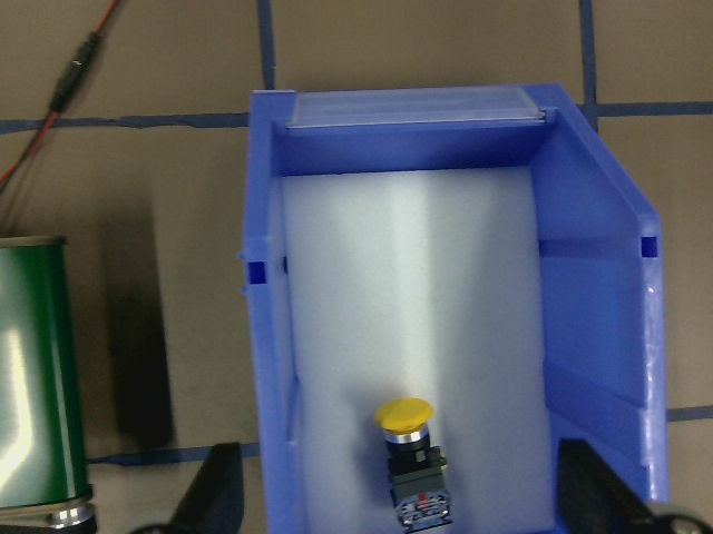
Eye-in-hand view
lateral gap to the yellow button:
0.015 metres to the right
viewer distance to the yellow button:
0.329 metres
